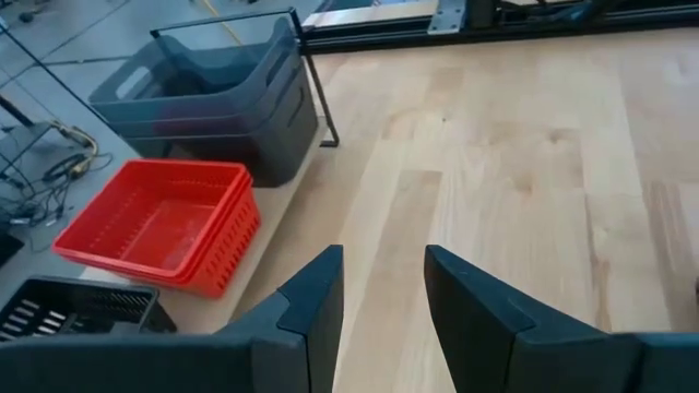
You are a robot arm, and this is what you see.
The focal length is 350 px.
i need the depth for the spot at pixel (297, 174)
(in centimetres) Digits only.
Answer: 40.3
camera to the black basket at (75, 308) distance pls
(in centimetres) Digits only.
Answer: 34.0
The red baskets at (164, 223) to the black basket at (75, 308), how far? (in centimetres) Digits only.
Answer: 11.2
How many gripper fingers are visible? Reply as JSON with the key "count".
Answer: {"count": 2}
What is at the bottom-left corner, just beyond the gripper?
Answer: A black slotted plastic basket
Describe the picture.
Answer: A gripper's two dark fingers point over a mostly bare light wooden tabletop, with stacked grey bins, red baskets and a black basket along the left side and cables on the floor beyond.
